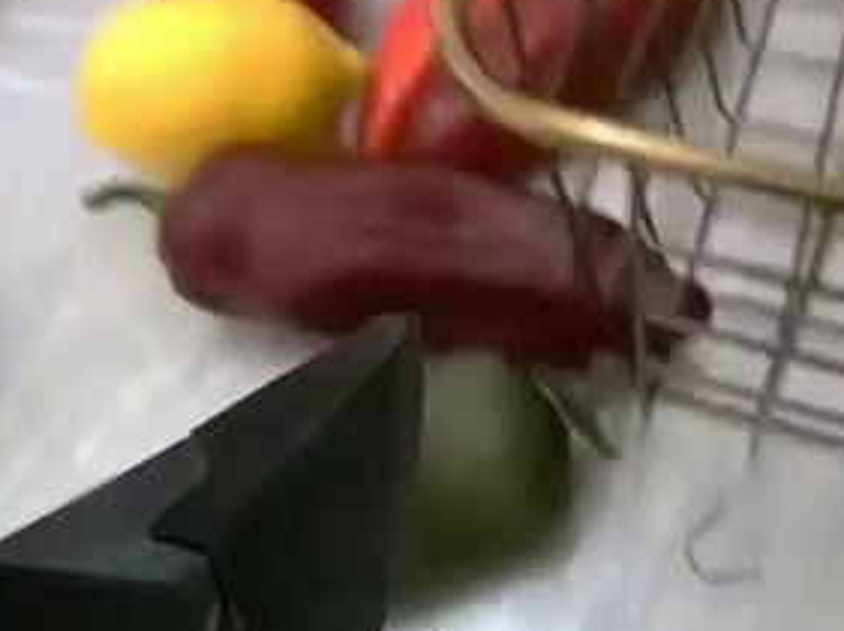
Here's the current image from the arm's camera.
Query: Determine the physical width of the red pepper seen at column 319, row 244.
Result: About 3.8 cm
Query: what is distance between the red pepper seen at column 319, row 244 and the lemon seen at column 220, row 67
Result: About 5.4 cm
